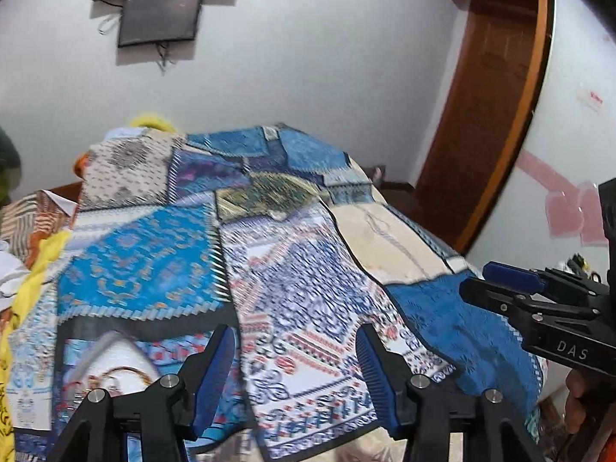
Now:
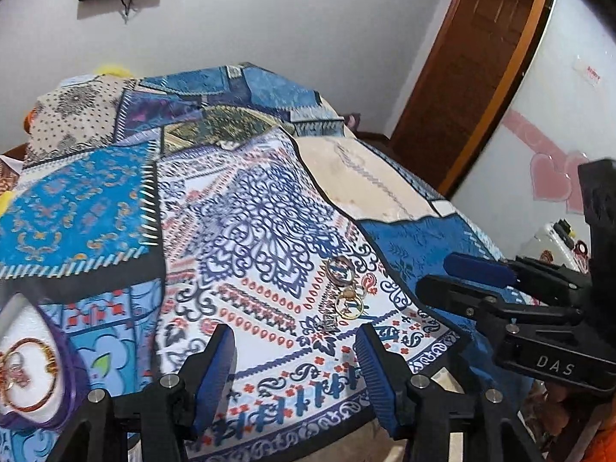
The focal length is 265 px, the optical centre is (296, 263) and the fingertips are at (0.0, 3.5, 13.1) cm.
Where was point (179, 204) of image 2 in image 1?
[243, 268]
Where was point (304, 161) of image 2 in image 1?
[341, 233]
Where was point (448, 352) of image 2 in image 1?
[446, 379]
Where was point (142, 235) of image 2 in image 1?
[214, 292]
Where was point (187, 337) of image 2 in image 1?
[266, 368]
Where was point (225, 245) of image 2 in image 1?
[290, 306]
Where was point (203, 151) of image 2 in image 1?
[257, 221]
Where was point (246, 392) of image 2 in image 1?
[308, 404]
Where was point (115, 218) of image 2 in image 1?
[190, 276]
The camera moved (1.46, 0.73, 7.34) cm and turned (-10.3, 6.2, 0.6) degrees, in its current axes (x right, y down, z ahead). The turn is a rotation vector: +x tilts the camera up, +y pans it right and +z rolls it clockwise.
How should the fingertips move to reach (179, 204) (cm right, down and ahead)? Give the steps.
Match in image 1: (243, 268)
Lens distortion: too large to triangulate
Depth ~ 23.9 cm
Right of the camera ~ -11.6 cm
Down from the camera ~ -5.8 cm
From the fingertips = (right, down, depth) - fingertips = (-11.6, -5.8, 23.9) - (0.0, 3.5, 13.1) = (-11.6, -9.3, 10.8) cm
Between the fingers? no
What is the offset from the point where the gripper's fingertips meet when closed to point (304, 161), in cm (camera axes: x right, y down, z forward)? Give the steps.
Match in image 1: (341, 233)
Lens distortion: too large to triangulate
Depth ~ 28.2 cm
Right of the camera ~ 1.0 cm
Down from the camera ~ -11.5 cm
From the fingertips = (right, down, depth) - fingertips = (1.0, -11.5, 28.2) - (0.0, 3.5, 13.1) = (1.0, -15.0, 15.1) cm
Between the fingers? no
